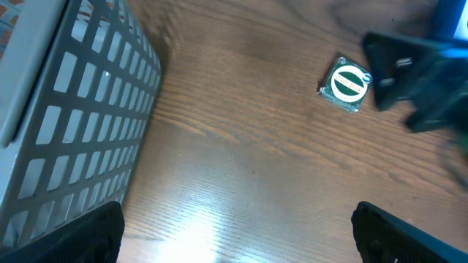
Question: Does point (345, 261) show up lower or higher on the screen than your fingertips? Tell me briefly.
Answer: Point (345, 261) is lower in the 2D image.

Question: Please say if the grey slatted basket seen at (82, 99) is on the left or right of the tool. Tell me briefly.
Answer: From what I can see, left.

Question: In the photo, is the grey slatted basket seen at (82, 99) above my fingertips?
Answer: Yes.

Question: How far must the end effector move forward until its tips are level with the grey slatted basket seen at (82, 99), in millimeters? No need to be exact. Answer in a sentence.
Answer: The grey slatted basket seen at (82, 99) is 103 mm ahead.

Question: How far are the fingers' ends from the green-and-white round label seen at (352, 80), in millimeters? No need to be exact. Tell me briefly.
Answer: Close to 335 mm.

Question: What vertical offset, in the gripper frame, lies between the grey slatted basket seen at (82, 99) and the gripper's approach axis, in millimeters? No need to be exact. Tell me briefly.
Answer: Estimate: 15 mm up.

